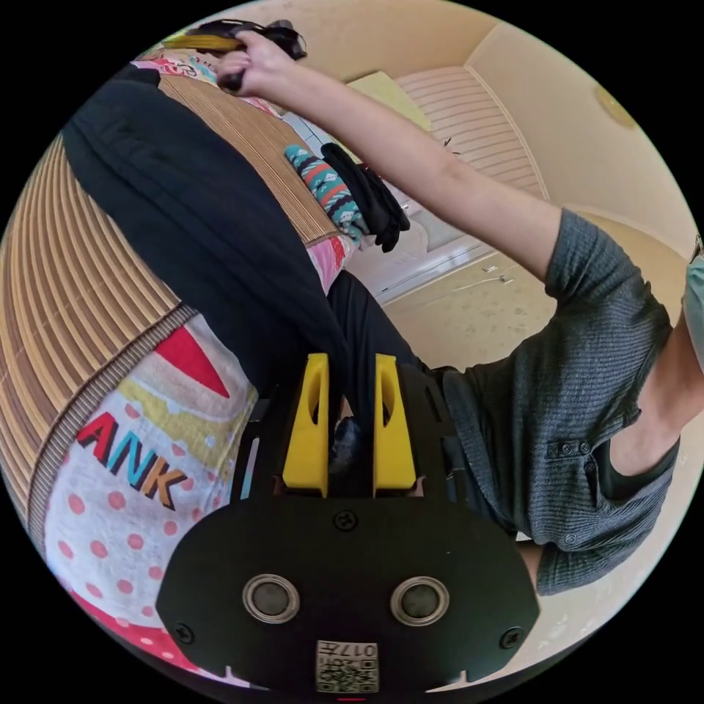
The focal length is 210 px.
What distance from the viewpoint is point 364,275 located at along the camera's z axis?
8.309ft

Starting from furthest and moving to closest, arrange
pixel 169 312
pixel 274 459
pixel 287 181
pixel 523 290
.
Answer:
pixel 523 290
pixel 287 181
pixel 169 312
pixel 274 459

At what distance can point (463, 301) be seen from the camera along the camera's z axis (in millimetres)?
1290

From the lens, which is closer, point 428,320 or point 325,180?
point 325,180

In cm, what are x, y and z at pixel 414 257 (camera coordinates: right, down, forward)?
(78.2, -129.8, 239.8)

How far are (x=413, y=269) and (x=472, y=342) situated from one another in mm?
1865

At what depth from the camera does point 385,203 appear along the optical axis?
2.637 ft

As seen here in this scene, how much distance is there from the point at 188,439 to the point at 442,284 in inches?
75.02

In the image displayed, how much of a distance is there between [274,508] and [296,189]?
2.113 ft

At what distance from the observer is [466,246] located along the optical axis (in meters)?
2.217

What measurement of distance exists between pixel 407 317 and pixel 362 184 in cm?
110.5

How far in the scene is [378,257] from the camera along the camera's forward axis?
2387mm

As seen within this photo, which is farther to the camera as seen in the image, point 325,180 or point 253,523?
point 325,180

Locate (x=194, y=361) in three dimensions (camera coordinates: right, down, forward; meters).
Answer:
(-0.112, 0.002, 0.121)

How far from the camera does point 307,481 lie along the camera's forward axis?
0.200ft

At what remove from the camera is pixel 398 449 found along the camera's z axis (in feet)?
0.234

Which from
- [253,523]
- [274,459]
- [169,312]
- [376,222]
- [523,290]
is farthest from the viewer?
[523,290]

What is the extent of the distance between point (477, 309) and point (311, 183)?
3.730 feet

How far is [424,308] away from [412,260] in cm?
126.7

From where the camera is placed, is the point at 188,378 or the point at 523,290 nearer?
the point at 188,378

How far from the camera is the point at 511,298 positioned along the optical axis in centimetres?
102.3

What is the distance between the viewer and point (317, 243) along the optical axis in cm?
40.8

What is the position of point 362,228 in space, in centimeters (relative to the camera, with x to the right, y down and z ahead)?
(3.7, -52.4, 73.3)
